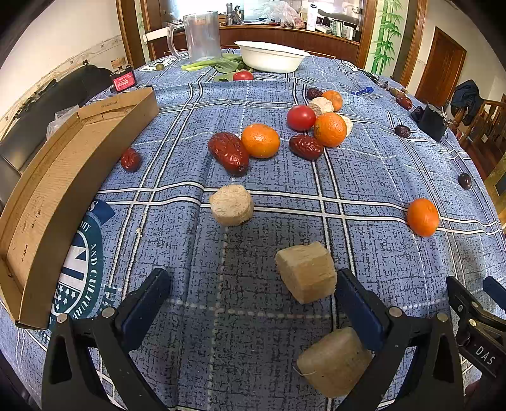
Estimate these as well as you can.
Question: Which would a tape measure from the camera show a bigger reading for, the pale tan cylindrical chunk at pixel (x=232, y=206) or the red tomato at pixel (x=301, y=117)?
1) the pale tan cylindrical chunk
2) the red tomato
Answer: 2) the red tomato

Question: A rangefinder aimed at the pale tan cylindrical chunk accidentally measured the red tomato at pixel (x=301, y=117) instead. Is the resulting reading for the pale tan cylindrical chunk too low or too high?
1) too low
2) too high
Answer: 2) too high

